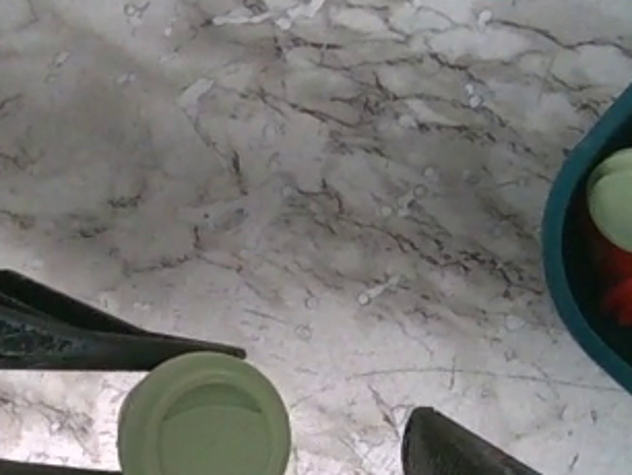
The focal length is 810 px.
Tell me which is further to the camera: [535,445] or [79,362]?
[535,445]

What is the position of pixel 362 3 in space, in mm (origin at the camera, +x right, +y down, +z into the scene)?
(18, -94, 347)

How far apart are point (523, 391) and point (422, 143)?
0.103 metres

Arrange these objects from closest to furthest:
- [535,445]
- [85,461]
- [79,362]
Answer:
1. [79,362]
2. [535,445]
3. [85,461]

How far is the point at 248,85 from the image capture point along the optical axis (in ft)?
1.145

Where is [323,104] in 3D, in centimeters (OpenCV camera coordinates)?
(0.2, -5.3, 34.2)

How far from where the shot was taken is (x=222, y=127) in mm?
348

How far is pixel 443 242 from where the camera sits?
32.4 cm

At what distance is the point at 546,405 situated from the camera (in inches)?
12.11

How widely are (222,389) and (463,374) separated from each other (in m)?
0.173

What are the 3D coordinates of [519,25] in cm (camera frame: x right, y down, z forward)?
(7.7, -8.0, 33.5)

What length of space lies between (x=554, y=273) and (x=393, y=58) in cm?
12.7

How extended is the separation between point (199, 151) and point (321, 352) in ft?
0.326

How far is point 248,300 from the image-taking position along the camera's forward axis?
1.090 ft

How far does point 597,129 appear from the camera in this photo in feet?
0.846

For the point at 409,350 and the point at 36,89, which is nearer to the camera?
the point at 409,350

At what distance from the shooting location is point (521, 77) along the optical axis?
1.088 feet

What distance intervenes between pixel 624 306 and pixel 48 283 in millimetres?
229

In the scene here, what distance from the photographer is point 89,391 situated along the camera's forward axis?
33.5 centimetres

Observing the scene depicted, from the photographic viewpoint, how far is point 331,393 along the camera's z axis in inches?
12.61

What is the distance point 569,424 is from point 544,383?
0.017 meters

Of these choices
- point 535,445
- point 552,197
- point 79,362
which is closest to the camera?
point 79,362

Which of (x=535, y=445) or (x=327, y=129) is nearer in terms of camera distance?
(x=535, y=445)
